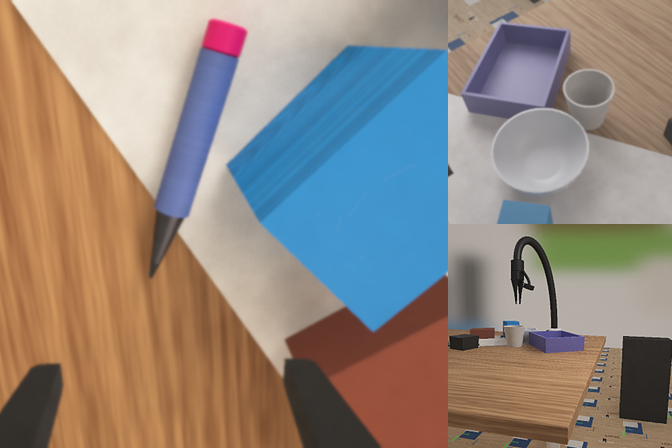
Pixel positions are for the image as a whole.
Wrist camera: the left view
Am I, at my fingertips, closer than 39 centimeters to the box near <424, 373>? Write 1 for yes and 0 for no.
1

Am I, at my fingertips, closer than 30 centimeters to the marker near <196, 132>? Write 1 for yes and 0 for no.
1

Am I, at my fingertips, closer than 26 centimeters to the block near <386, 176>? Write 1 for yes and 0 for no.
1

